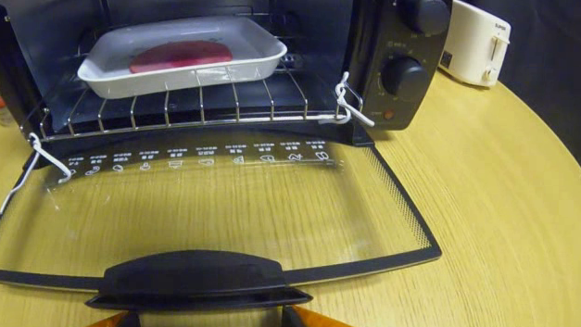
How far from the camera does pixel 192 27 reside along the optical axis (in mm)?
271

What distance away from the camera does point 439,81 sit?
429 millimetres

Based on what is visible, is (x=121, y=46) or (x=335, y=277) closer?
(x=335, y=277)

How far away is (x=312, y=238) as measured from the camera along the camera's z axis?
7.49 inches

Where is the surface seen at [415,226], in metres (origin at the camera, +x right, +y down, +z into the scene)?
(0.094, 0.049, 0.205)

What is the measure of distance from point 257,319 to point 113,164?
0.588ft

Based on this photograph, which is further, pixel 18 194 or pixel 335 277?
pixel 18 194

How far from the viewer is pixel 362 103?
228 mm

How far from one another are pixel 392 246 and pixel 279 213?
83 millimetres

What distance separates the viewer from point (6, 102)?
0.145 m

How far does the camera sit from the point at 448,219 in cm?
21.8

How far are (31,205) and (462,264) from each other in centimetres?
34.0

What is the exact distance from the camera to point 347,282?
0.557 ft

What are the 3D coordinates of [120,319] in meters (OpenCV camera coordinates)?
(-0.076, 0.085, 0.109)

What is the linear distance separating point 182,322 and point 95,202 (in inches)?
4.83

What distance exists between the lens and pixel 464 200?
0.775 ft

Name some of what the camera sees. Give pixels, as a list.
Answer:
- toaster oven (203,44)
- white appliance (476,42)
- door handle (196,280)
- wooden table (499,215)

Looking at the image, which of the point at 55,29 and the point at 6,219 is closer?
the point at 6,219
